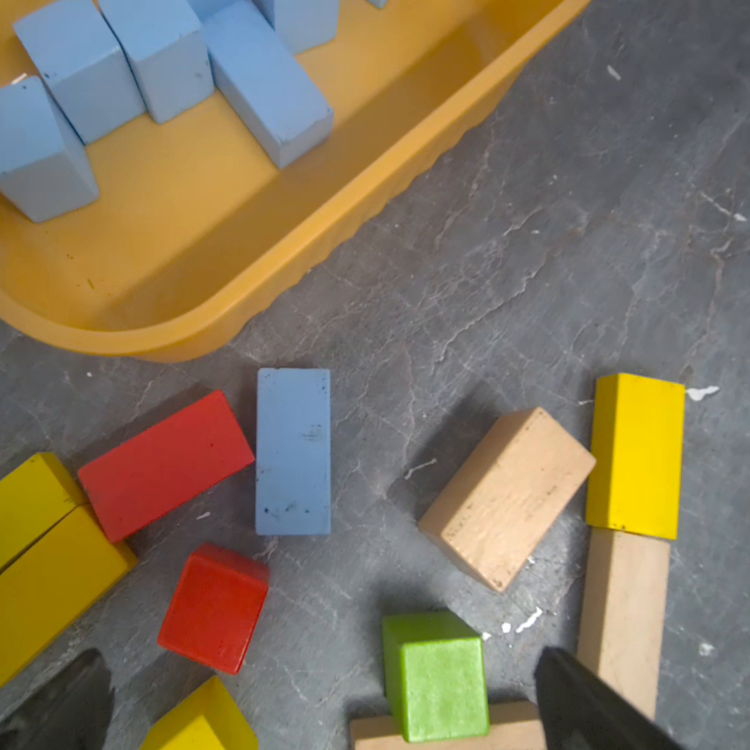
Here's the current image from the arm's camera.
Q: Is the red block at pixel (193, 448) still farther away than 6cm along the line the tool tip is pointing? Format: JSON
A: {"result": true}
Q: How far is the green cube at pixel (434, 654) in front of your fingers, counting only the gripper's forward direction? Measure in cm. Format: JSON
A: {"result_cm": 3.7}
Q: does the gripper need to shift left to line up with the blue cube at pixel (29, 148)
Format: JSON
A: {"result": true}
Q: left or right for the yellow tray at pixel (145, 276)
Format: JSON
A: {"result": "left"}
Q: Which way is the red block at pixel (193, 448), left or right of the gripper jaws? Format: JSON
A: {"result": "left"}
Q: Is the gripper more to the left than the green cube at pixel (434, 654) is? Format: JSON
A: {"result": true}
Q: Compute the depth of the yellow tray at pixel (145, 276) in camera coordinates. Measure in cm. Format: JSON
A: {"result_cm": 18.7}
